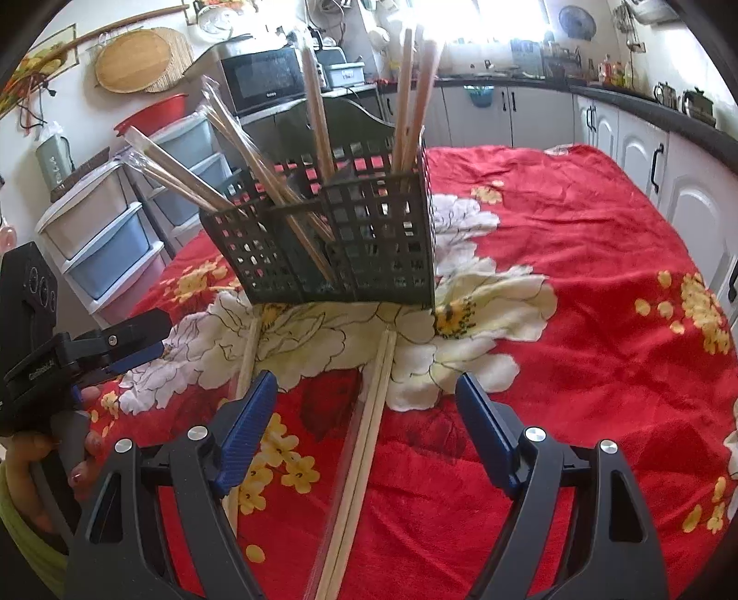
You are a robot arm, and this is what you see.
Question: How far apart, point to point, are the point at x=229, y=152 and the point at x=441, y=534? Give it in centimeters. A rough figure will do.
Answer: 122 cm

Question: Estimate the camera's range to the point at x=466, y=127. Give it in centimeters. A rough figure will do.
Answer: It's 145 cm away.

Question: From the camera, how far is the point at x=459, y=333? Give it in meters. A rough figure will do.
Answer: The point at x=459, y=333 sits about 0.18 m away.

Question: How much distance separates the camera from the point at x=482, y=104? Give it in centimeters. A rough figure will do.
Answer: Its depth is about 125 cm.

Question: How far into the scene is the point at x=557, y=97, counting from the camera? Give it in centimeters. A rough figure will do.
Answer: The camera is 100 cm from the point at x=557, y=97.

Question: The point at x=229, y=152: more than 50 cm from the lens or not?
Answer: yes

